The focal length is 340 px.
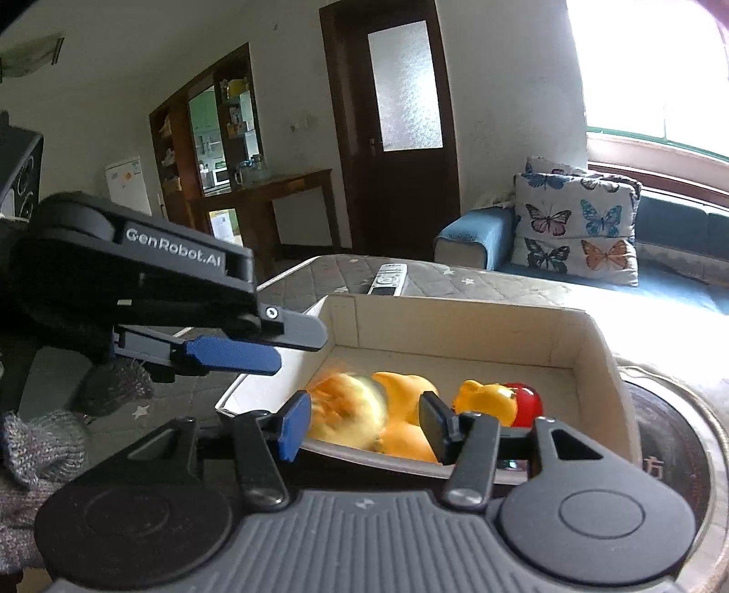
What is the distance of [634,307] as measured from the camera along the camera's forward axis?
0.419m

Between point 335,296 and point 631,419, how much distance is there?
0.326 meters

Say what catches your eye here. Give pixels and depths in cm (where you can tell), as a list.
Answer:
- silver remote control [387,278]: 56.1 cm
- red ball [528,404]: 24.2 cm
- white cardboard box [455,304]: 34.0 cm
- dark round tray [665,434]
- blurred yellow-orange plush toy [351,411]
- yellow rubber toy [487,402]: 23.1 cm

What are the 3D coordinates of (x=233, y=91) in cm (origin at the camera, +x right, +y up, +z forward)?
(-129.1, 219.0, 253.4)

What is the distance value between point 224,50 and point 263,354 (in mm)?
3566

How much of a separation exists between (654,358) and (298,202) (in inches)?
108.35

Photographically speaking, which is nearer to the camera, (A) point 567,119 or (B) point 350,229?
(A) point 567,119

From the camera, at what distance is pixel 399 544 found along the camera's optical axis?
0.045 meters

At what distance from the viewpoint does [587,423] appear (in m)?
0.250

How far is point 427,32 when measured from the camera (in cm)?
161.6

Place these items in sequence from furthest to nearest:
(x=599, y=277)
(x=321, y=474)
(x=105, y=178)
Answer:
(x=105, y=178), (x=599, y=277), (x=321, y=474)

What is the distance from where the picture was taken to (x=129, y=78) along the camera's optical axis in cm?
264.6

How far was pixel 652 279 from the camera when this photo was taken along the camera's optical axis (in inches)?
46.32

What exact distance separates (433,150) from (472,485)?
7.767ft

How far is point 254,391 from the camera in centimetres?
28.0

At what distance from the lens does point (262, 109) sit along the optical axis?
8.038 ft

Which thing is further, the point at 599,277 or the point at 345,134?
the point at 345,134

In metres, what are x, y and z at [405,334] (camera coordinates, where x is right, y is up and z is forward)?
(0.042, -0.017, 0.381)
